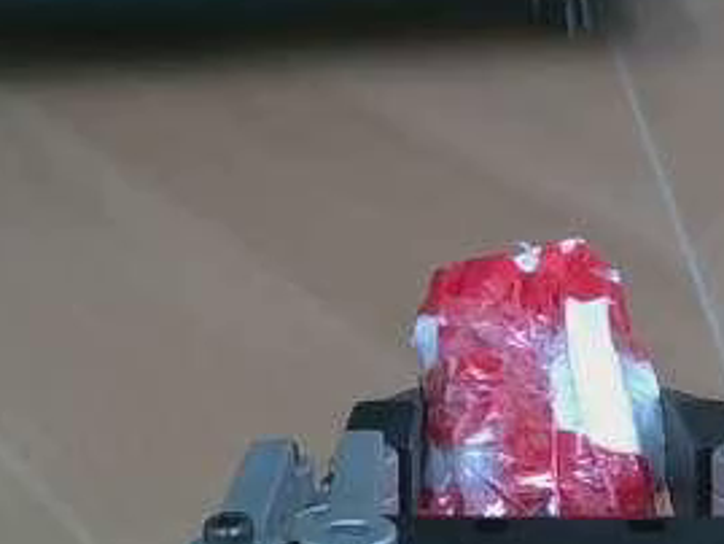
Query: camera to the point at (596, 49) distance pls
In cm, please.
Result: About 63.9 centimetres
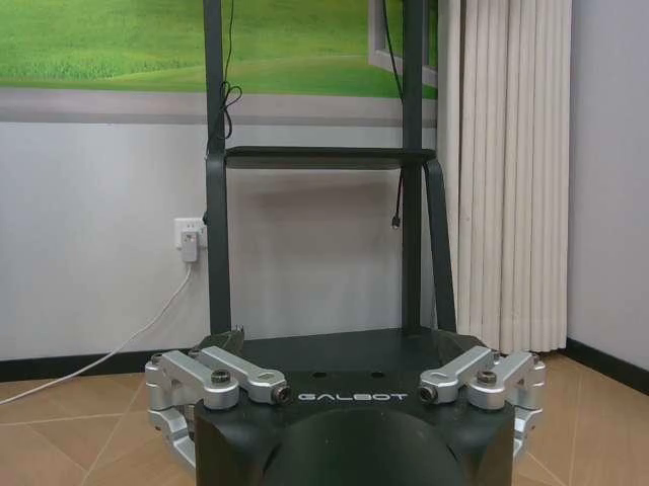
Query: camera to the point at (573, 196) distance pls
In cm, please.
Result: About 112.8 centimetres
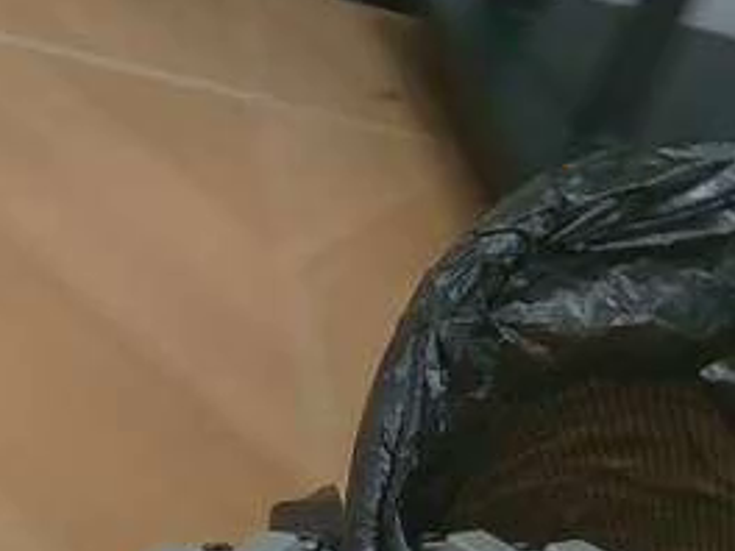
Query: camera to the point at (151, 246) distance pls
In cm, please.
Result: About 67.7 centimetres
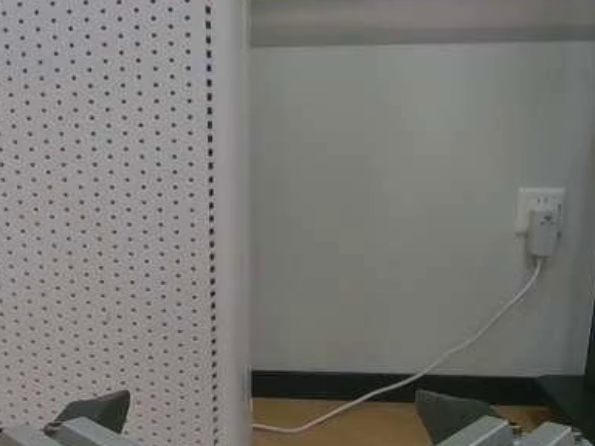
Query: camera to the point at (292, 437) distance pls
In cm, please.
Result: About 107.4 centimetres
